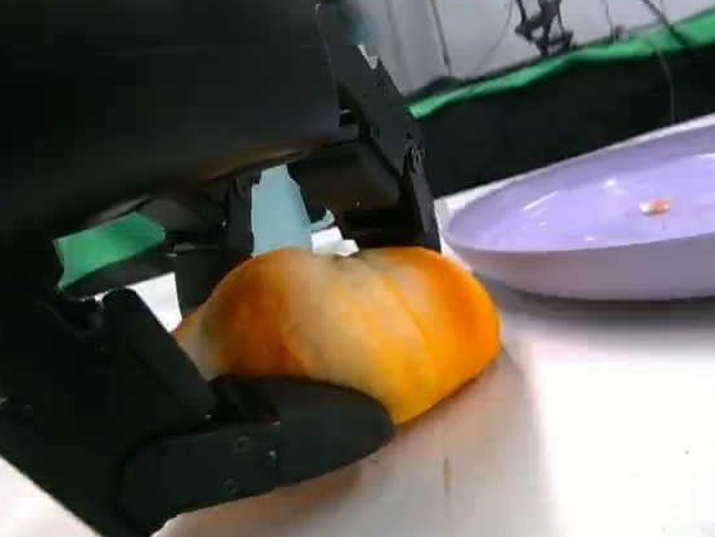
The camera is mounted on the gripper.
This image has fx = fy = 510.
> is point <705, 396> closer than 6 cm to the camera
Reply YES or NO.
NO
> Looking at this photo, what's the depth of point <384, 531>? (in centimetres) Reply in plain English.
Seen from the camera, point <384, 531> lies at a depth of 10.3 cm.
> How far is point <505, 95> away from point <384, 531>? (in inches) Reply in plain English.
Measured point to point, point <505, 95> and point <384, 531> are 30.1 in apart.
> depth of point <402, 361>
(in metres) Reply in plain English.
In camera coordinates, point <402, 361> has a depth of 0.118 m.
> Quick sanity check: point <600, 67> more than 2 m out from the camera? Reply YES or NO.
NO
